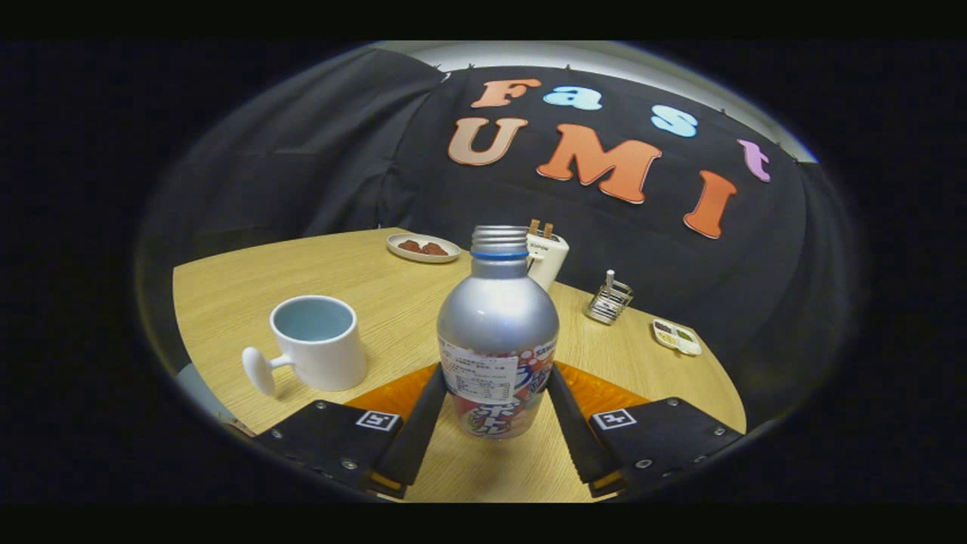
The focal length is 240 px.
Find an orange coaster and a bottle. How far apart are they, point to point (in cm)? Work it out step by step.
Orange coaster: at (605, 393), depth ~ 10.0 cm
Bottle: at (498, 332), depth ~ 10.6 cm
Gap in the image plane ~ 6.8 cm
Depth gap = 10.6 - 10.0 = 0.6 cm
Straight-line distance = sqrt(gap in the image plane**2 + depth gap**2) = sqrt(6.8**2 + 0.6**2) = 6.8 cm
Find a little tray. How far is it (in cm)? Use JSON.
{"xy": [678, 337], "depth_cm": 46.6}
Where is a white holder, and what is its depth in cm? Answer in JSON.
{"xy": [548, 258], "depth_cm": 51.5}
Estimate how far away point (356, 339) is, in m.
0.18
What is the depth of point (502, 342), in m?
0.11
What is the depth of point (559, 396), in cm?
11.4
